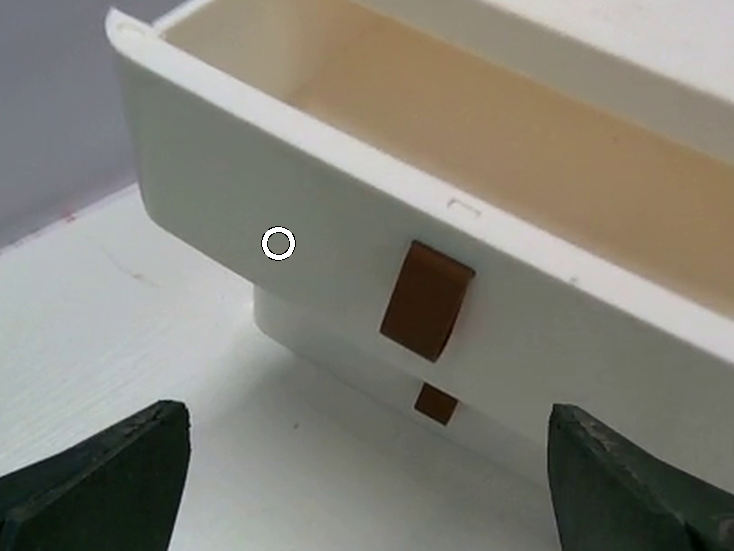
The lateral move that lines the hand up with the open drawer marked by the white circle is 3.3 centimetres to the left.
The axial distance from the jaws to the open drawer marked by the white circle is 9.3 centimetres.
